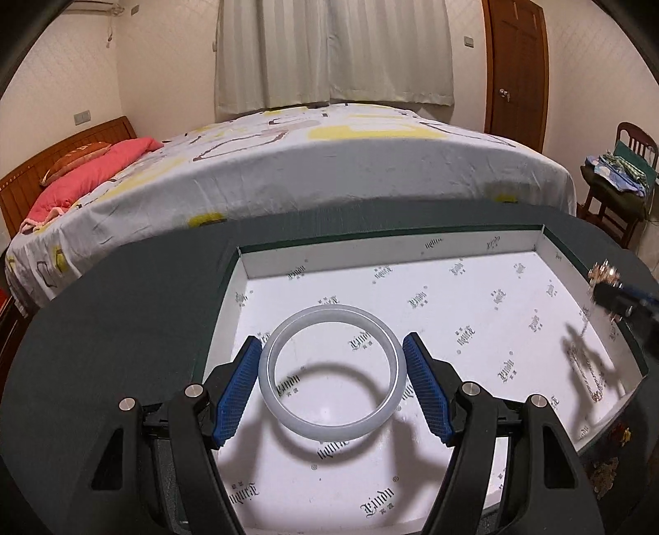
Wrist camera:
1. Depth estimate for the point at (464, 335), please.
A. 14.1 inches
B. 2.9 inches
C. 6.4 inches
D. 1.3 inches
C
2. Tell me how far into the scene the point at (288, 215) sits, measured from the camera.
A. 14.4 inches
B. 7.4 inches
A
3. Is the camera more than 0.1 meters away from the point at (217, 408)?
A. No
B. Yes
A
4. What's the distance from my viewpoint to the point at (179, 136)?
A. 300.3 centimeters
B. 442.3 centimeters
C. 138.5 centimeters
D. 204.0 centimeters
C
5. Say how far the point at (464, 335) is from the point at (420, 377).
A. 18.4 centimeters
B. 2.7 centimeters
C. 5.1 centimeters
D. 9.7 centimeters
D
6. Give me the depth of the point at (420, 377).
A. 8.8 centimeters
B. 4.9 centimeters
A
